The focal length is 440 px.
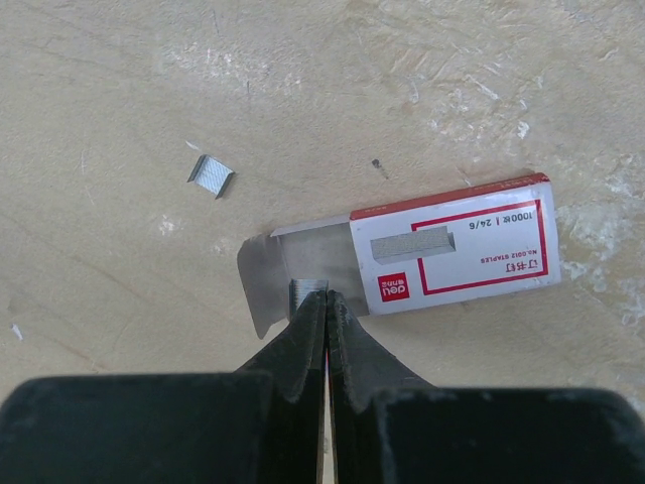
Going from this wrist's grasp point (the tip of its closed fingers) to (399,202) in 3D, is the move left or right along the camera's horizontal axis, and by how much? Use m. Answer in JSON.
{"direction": "right", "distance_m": 0.028}

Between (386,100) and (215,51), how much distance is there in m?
0.063

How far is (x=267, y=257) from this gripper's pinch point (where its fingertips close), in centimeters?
3.5

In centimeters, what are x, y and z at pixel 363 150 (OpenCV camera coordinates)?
(1.5, -3.3, 15.8)

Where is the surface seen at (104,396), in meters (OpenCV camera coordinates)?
(-0.016, 0.012, 0.033)

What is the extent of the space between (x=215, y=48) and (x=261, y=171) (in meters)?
0.046

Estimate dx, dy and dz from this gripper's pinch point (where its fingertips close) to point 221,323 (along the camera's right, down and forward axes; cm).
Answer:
(-4.4, 0.6, 3.8)

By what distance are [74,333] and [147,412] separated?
194 mm

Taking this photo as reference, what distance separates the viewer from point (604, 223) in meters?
0.155

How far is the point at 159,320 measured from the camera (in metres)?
0.189

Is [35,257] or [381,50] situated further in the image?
[35,257]

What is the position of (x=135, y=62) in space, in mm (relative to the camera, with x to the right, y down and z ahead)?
(-68, -65, 160)

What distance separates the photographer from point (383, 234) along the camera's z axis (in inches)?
5.94

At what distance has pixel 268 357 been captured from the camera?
3.48 inches

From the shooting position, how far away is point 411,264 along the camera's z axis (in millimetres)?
152

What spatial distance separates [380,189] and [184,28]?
89 mm

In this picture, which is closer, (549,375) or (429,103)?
(429,103)

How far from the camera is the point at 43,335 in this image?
199mm

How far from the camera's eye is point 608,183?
15.1cm

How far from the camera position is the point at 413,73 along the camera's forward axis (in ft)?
0.489

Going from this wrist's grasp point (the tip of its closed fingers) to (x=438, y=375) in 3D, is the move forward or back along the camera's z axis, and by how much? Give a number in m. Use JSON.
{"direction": "forward", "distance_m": 0.032}

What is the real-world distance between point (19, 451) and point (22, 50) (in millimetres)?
183

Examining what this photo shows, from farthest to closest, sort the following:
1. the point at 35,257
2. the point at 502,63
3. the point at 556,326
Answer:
the point at 35,257 → the point at 556,326 → the point at 502,63

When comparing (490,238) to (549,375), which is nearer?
(490,238)

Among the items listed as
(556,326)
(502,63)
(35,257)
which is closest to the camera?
(502,63)

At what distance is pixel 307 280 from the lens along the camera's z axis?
17.1cm

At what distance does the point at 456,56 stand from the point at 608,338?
0.121 m
